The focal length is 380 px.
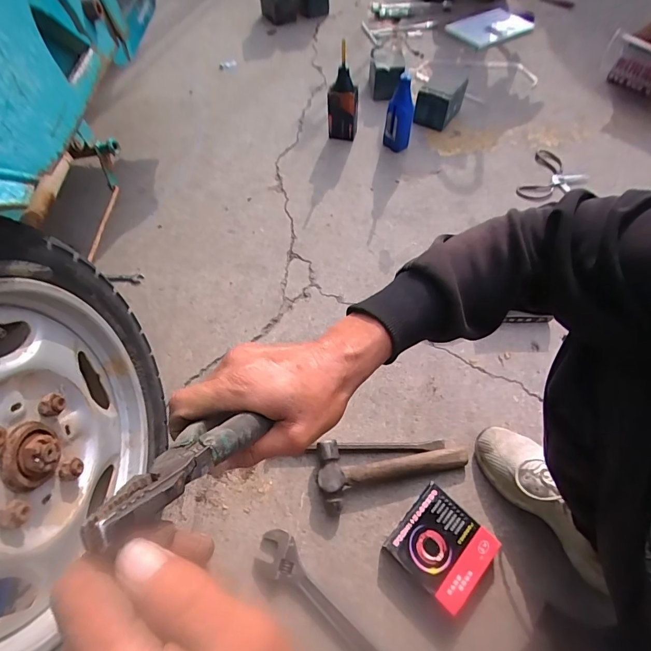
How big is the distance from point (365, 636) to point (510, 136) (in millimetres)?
1301

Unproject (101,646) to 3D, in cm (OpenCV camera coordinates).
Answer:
(-7.6, 10.9, 13.0)

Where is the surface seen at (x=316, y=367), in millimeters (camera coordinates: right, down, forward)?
(-7, 30, 276)

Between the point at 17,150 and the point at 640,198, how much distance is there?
20.02 inches

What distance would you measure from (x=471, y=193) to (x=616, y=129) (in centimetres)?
61.1

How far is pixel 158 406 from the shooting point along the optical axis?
1.776 feet

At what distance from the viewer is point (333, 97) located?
40.90 inches

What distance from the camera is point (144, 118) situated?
1261mm

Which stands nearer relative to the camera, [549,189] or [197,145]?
[549,189]

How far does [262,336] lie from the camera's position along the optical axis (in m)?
0.782

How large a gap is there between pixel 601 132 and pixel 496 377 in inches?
37.78

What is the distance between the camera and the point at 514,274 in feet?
1.084

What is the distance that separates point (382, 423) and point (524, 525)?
26.9cm

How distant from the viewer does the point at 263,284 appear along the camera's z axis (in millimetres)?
856

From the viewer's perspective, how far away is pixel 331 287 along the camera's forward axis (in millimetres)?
855

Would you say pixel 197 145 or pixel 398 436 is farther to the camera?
pixel 197 145

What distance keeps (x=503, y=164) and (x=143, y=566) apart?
4.040 feet

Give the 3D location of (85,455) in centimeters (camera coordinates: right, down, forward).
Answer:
(-26.3, 14.3, 42.1)

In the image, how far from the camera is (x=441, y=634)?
1.719 feet

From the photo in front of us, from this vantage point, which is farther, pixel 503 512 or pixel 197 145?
pixel 197 145

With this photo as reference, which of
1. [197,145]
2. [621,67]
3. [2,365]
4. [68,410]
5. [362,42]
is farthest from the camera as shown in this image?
[362,42]

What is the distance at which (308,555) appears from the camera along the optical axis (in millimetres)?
585

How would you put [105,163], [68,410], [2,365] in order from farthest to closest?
[105,163] → [68,410] → [2,365]
